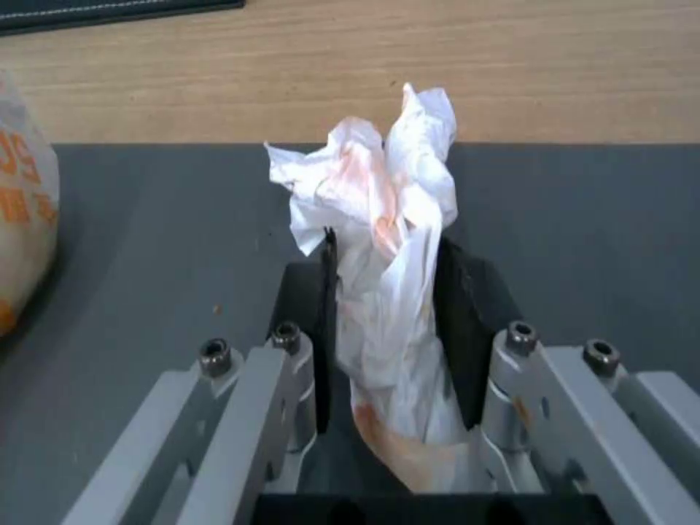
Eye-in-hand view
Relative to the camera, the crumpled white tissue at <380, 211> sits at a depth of 12 centimeters.
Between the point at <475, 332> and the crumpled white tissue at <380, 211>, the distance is 5 centimeters.
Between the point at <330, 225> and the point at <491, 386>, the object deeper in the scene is the point at <330, 225>.
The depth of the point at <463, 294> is 10 centimeters.
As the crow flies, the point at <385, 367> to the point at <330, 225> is 5 centimeters.
